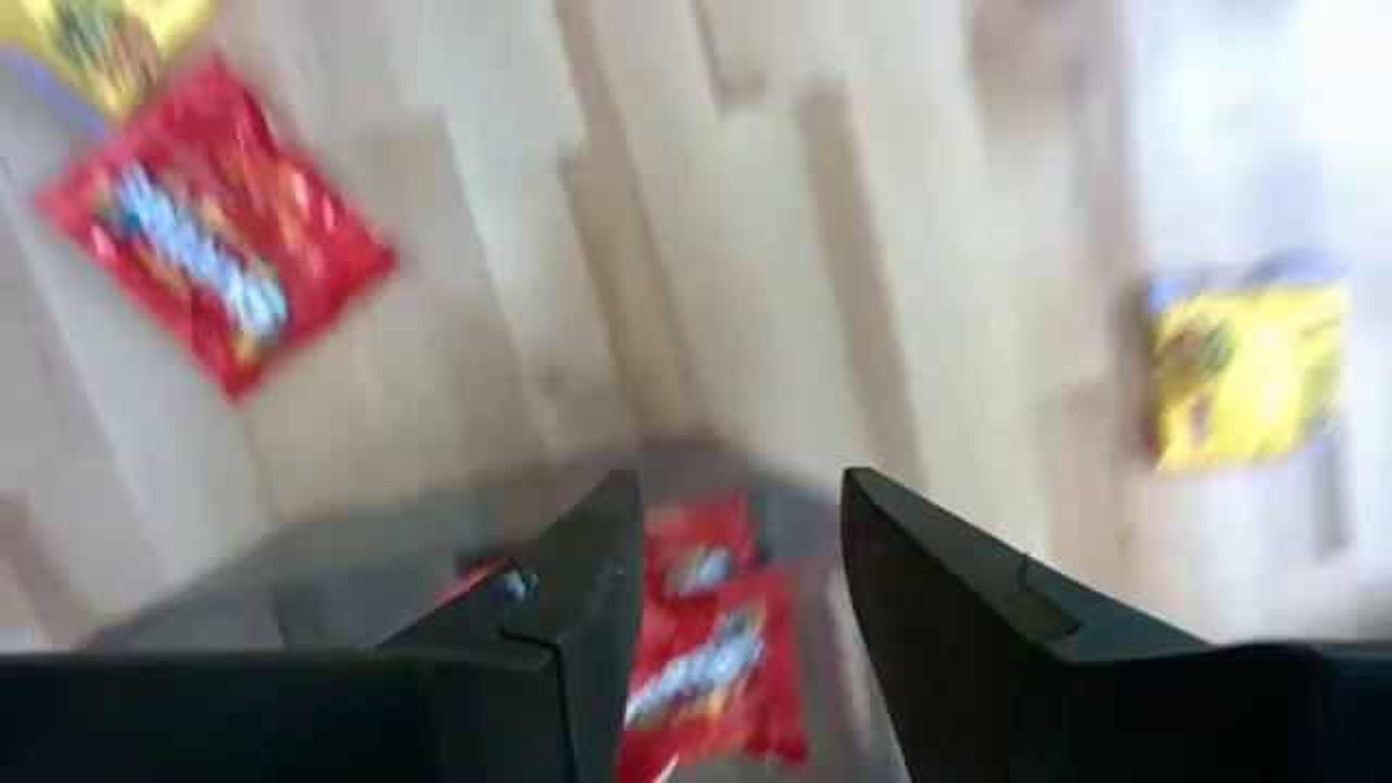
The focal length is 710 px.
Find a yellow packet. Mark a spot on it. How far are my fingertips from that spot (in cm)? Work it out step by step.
Where the fingertips would meet: pixel (760, 508), depth ~ 10.9 cm
Yellow packet: pixel (1249, 333), depth ~ 25.4 cm
Ahead = object depth - fingertip depth = 25.4 - 10.9 = 14.5 cm
Right of the fingertips ~ 19.2 cm
Down from the fingertips ~ -3.8 cm
Straight-line distance = sqrt(ahead**2 + right**2 + down**2) = sqrt(14.5**2 + 19.2**2 + (-3.8)**2) = 24.4 cm
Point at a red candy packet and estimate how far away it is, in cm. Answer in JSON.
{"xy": [712, 686], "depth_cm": 24.2}
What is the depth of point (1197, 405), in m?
0.26
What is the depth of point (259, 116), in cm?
21.2
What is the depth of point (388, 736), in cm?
3.6
